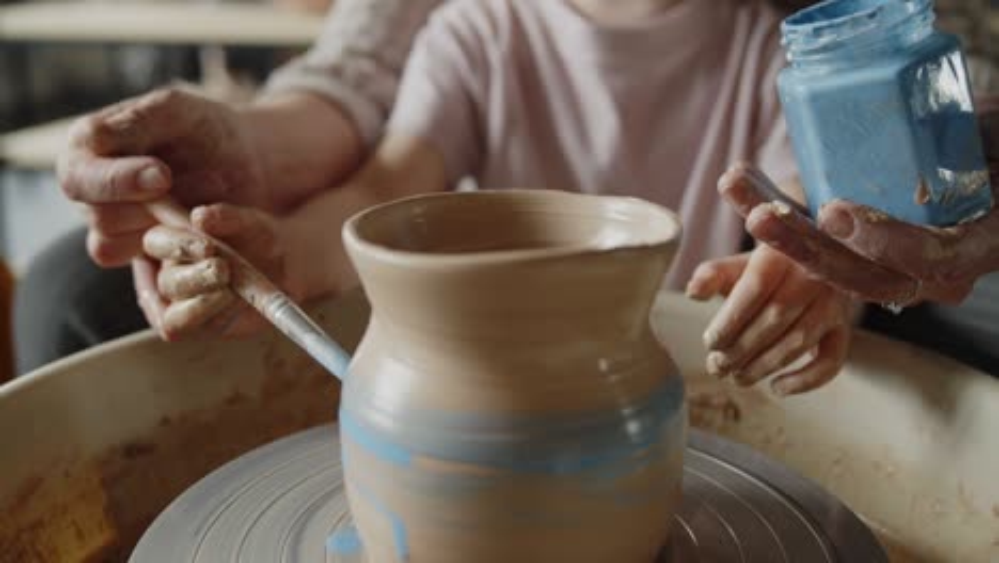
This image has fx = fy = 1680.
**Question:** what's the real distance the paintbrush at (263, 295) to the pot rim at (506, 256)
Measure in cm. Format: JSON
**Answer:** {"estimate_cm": 19.3}

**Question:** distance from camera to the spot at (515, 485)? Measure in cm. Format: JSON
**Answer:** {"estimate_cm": 67.4}

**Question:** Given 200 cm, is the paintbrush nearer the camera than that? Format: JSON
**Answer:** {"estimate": true}

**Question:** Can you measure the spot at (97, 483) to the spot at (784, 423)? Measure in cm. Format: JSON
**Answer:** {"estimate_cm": 37.4}

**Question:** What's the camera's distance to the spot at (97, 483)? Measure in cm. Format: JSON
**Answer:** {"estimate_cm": 87.7}

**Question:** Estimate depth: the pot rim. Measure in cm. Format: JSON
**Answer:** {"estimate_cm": 65.4}

